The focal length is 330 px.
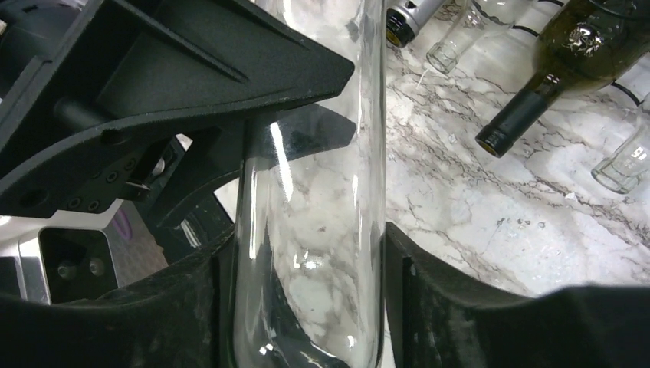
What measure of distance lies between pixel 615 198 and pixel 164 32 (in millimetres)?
375

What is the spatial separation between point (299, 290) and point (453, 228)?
27.2cm

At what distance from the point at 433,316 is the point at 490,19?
0.389 m

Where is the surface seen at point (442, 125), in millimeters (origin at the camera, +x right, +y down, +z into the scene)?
(128, -67, 365)

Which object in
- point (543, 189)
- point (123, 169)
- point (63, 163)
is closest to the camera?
point (63, 163)

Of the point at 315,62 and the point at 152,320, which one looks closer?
the point at 152,320

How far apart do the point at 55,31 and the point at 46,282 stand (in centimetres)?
10.6

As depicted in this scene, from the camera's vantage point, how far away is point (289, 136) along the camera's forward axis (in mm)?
121

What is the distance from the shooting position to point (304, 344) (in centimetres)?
11.5

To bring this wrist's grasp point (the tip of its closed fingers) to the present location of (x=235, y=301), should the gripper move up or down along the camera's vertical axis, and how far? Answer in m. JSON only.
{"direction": "down", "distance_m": 0.021}

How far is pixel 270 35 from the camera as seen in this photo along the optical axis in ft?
0.374

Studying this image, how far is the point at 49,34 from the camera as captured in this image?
0.135m

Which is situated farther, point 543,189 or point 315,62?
point 543,189

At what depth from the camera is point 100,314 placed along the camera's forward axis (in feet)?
0.156

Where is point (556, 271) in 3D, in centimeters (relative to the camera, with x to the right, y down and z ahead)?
(21.7, 8.1, 31.1)

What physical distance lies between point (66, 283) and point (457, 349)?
0.170 m

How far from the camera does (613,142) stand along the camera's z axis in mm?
305

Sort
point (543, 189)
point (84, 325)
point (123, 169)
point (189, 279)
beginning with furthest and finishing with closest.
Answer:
1. point (543, 189)
2. point (123, 169)
3. point (189, 279)
4. point (84, 325)

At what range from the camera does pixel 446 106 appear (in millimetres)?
366

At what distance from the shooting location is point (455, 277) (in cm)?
8.3

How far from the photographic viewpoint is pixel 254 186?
0.398 feet

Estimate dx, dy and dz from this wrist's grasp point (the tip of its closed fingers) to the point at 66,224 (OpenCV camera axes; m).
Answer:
(-0.116, -0.001, 0.004)

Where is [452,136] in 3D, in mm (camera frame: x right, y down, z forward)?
(137, -54, 360)

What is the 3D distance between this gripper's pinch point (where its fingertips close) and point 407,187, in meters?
0.243

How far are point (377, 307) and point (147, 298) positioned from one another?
84mm

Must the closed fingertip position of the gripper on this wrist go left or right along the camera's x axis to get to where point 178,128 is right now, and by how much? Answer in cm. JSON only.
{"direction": "left", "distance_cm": 4.5}
